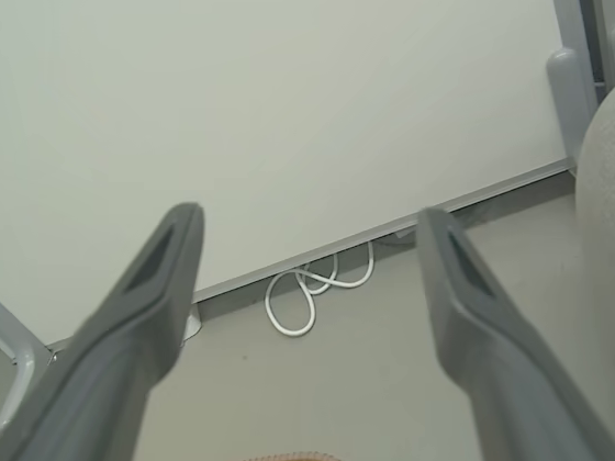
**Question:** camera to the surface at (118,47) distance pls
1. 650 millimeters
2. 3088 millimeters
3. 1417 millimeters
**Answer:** 1

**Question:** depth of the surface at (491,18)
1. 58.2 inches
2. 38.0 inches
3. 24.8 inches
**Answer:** 3

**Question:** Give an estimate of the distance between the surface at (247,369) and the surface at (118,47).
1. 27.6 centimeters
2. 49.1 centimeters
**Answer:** 2

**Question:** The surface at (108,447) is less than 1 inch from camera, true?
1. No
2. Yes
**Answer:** 1

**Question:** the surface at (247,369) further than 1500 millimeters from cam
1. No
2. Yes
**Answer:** 1

